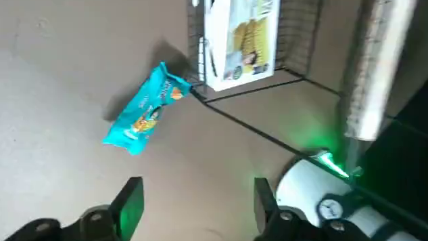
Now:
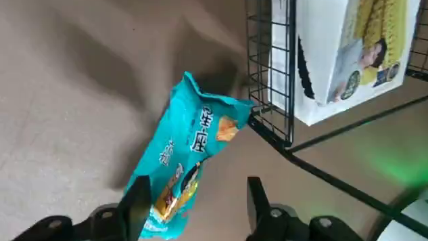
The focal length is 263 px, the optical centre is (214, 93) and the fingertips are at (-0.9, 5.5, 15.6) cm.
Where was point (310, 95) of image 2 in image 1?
[215, 75]
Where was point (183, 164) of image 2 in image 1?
[152, 105]
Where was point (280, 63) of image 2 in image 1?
[203, 60]
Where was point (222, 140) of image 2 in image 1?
[173, 98]
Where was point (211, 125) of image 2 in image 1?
[169, 89]
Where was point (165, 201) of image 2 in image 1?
[140, 122]
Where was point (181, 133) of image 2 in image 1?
[154, 89]
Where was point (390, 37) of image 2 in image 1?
[259, 50]
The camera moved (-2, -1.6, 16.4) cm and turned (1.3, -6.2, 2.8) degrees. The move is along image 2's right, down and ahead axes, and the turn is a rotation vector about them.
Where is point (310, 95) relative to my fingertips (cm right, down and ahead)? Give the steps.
Same point in image 1: (215, 75)
Lens distortion: small
Corrected for the turn = (215, 75) rotated by (-1.3, 6.2, -2.8) degrees = (243, 80)
Shift in x = 243 - 310 = -67 px
Pixels from centre = 243 - 214 = 29 px
Depth = (focal length * move right - pixels from centre * move ahead) / shift = (263 * (-2) - 29 * 16.4) / (-67) = (-526 - 475.6) / (-67) = -1001.6 / (-67) = 14.9 cm
Right of the camera = (x - centre x) * depth / focal length = (310 - 214) * 14.9 / 263 = 5.4 cm
Down from the camera = (y - centre y) * depth / focal length = (95 - 93) * 14.9 / 263 = 0.1 cm
Offset = (right, down, depth) - fingertips = (5.4, 0.1, 14.9) - (-0.9, 5.5, 15.6) = (6.3, -5.4, -0.7) cm
Between the fingers? no
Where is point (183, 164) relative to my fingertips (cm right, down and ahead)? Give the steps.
Same point in image 1: (152, 105)
Lens distortion: small
Corrected for the turn = (152, 105) rotated by (-1.3, 6.2, -2.8) degrees = (182, 113)
Shift in y = 113 - 164 = -51 px
Pixels from centre = 113 - 93 = 20 px
Depth = (focal length * move down - pixels from centre * move ahead) / shift = (263 * (-1.6) - 20 * 16.4) / (-51) = (-420.8 - 328) / (-51) = -748.8 / (-51) = 14.7 cm
Right of the camera = (x - centre x) * depth / focal length = (183 - 214) * 14.7 / 263 = -1.7 cm
Down from the camera = (y - centre y) * depth / focal length = (164 - 93) * 14.7 / 263 = 4.0 cm
Offset = (right, down, depth) - fingertips = (-1.7, 4.0, 14.7) - (-0.9, 5.5, 15.6) = (-0.8, -1.5, -0.9) cm
Between the fingers? maybe
